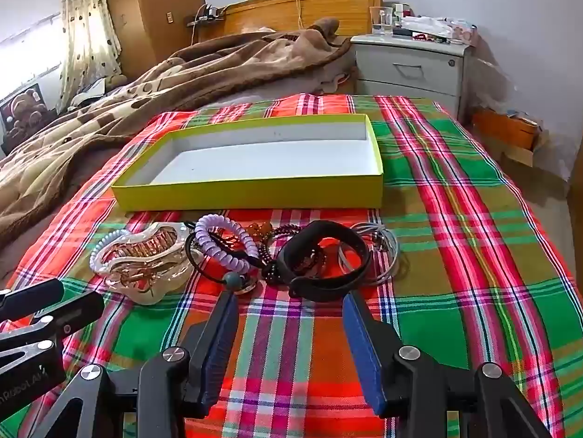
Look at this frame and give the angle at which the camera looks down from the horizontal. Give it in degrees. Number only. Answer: 40
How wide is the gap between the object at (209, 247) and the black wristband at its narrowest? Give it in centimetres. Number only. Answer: 3
